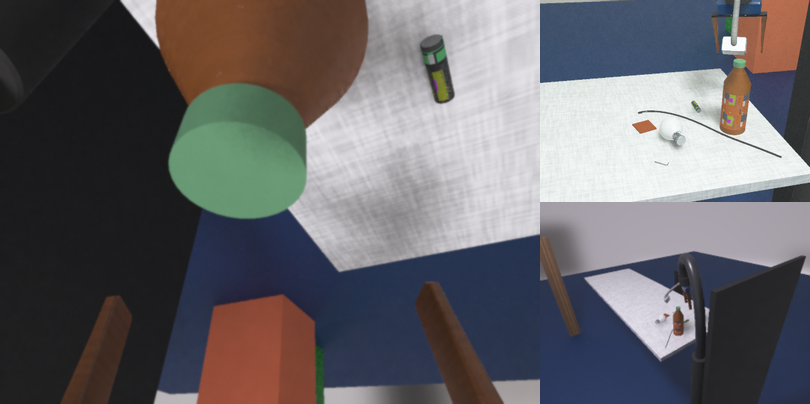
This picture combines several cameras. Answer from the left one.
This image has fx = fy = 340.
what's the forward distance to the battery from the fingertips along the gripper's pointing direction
6.5 in

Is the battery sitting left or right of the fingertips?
Right

